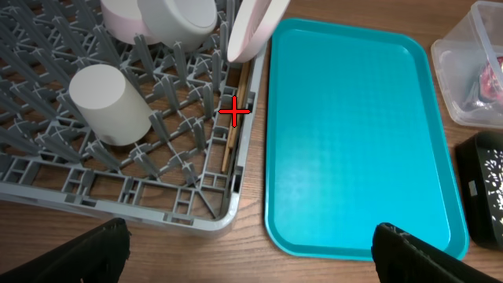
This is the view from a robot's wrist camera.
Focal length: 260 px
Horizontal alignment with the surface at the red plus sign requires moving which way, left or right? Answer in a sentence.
The answer is left.
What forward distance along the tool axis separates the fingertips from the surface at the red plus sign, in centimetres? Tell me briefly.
About 29 centimetres, forward only.
